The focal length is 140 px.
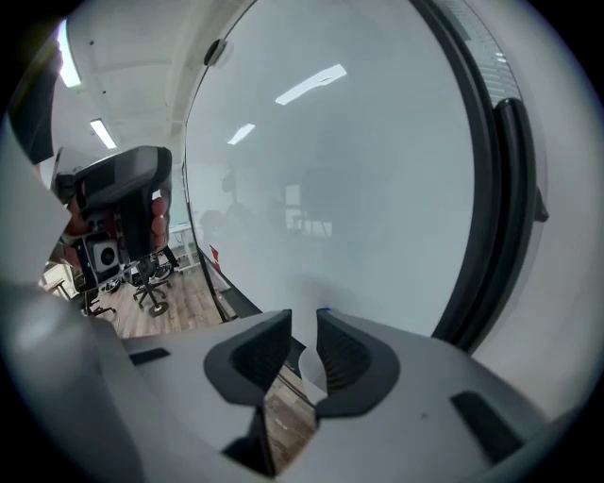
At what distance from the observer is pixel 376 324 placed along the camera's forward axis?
2.93 inches

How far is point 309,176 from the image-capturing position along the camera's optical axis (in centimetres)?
14.7

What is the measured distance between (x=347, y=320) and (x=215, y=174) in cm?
44.9

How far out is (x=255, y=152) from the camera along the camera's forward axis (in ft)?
0.654

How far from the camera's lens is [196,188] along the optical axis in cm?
56.2

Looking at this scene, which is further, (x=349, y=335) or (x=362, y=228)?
(x=362, y=228)

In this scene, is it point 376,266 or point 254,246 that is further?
point 254,246

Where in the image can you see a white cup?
(310, 367)

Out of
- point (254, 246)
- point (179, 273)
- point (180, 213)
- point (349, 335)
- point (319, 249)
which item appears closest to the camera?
point (349, 335)

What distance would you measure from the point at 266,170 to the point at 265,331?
0.650 feet

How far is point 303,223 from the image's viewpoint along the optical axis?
0.169 meters

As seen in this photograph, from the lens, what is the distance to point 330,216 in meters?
0.142

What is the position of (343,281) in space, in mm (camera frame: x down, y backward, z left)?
(44, -150, -43)

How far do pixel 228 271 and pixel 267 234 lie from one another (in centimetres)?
30.0

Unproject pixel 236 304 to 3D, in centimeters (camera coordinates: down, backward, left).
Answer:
(17.8, -36.0, 19.0)

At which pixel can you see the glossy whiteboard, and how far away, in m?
(349,189), 0.121 m

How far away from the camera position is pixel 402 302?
11.0cm

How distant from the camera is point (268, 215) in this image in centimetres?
21.2

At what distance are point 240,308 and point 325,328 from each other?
1.109ft
